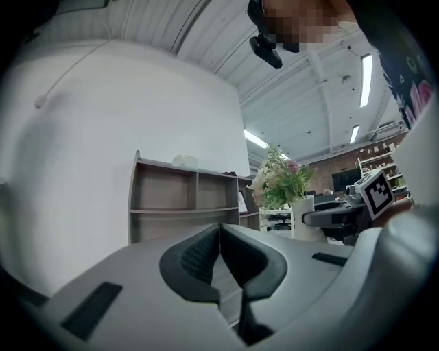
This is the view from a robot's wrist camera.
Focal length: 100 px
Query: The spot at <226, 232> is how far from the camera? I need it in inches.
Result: about 3.7 in
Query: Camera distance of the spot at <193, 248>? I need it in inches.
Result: about 2.7 in
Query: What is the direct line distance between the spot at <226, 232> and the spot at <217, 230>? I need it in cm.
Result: about 1.1 cm
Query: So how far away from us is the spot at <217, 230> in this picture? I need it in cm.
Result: about 9.9 cm
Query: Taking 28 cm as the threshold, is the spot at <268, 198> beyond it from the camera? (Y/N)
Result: N
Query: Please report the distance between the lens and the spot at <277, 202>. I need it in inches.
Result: about 8.3 in
